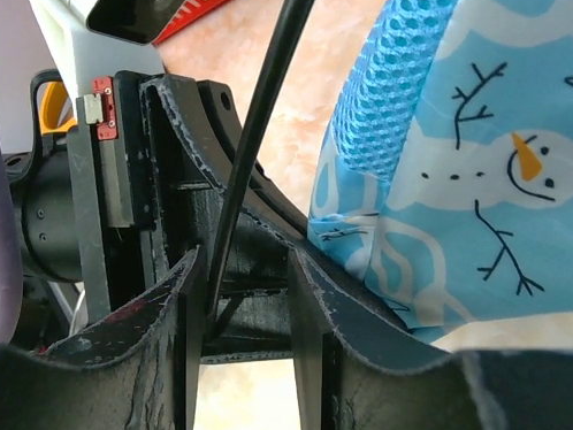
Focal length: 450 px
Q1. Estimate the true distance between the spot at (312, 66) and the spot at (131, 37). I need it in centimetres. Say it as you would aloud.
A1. Twenty-five centimetres.

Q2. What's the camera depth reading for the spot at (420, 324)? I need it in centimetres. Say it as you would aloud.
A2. Fifteen centimetres.

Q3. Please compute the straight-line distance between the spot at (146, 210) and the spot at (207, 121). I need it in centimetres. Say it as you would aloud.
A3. Four centimetres.

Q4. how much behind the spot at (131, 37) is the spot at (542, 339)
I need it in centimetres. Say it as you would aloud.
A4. Seven centimetres.

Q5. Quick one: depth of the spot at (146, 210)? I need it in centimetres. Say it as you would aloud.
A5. Fourteen centimetres.

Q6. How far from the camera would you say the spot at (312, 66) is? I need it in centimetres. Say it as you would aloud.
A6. Thirty-nine centimetres.

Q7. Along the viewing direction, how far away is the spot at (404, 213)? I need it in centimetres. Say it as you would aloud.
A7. Thirteen centimetres.

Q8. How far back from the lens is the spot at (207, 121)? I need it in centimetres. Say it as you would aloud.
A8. Sixteen centimetres.

